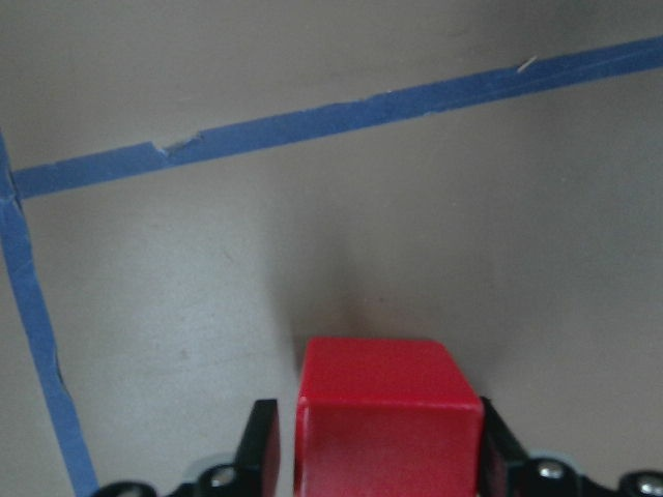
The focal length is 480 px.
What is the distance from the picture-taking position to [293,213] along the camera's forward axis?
6.55 inches

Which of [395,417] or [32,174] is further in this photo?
[32,174]

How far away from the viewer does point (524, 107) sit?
16.1 centimetres

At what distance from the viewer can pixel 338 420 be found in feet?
0.405

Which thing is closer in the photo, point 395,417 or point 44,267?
point 395,417

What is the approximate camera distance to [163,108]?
16.1cm

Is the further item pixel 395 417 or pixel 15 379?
pixel 15 379

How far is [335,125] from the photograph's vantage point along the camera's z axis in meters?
0.162

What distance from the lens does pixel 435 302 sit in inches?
6.73

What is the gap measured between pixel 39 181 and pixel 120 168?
2.9cm

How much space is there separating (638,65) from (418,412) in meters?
0.135

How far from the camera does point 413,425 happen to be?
0.124m

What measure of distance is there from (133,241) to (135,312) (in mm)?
25

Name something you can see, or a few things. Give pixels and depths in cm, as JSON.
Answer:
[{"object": "red block", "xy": [388, 410], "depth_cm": 12.3}]

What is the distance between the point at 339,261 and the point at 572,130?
0.296 ft

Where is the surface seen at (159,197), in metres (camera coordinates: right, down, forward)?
(-0.060, -0.018, 0.165)

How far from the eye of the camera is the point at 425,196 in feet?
0.543

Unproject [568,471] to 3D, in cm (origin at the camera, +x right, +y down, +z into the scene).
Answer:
(5.2, 4.9, 10.6)
